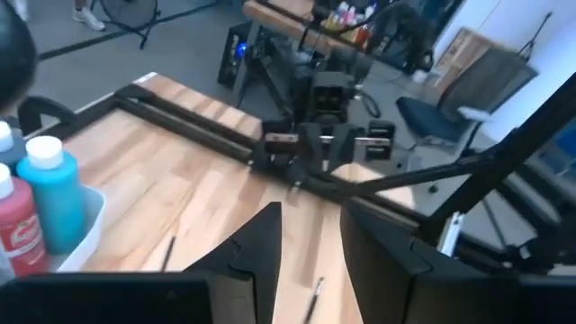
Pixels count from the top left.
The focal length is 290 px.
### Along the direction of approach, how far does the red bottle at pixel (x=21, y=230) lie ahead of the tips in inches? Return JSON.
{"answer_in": 5.6}

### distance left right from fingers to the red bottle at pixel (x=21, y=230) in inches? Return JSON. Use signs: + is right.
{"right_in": -10.6}

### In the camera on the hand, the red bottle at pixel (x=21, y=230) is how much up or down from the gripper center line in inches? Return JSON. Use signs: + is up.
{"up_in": -3.9}

